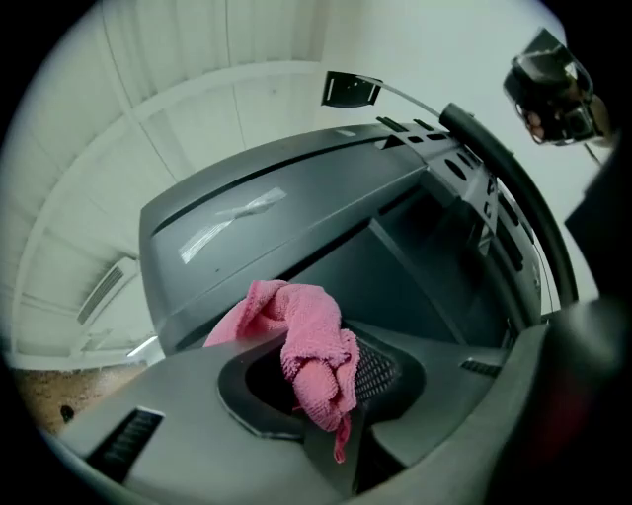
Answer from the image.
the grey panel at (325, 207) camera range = 170 mm.
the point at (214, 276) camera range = 124 mm.
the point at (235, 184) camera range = 177 mm.
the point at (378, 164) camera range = 223 mm.
